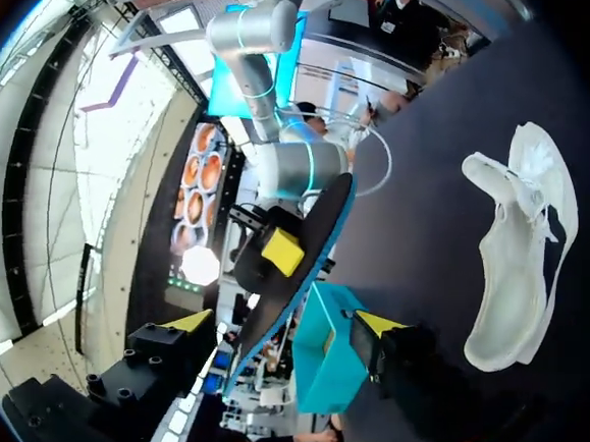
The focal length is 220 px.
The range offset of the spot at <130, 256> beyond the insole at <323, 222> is 4.44 meters.
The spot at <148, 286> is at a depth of 5.20 meters.
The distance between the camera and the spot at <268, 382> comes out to 2.71 meters.
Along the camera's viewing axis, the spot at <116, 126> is 3.18 meters out.
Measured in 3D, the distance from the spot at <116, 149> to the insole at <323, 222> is 5.53 meters.
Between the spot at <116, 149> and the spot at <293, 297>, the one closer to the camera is the spot at <293, 297>.
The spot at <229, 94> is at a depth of 1.45 meters.
